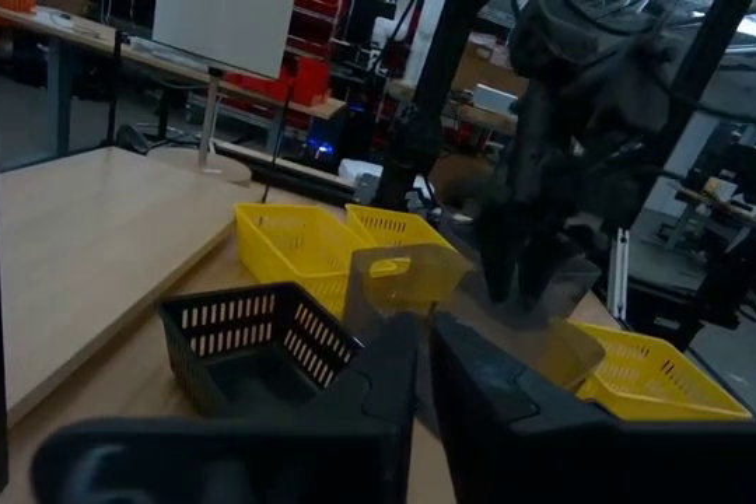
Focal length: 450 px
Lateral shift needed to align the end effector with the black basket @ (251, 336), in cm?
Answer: Close to 12.4 cm to the left.
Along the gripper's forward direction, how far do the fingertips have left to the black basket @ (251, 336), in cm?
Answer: Approximately 23.3 cm.
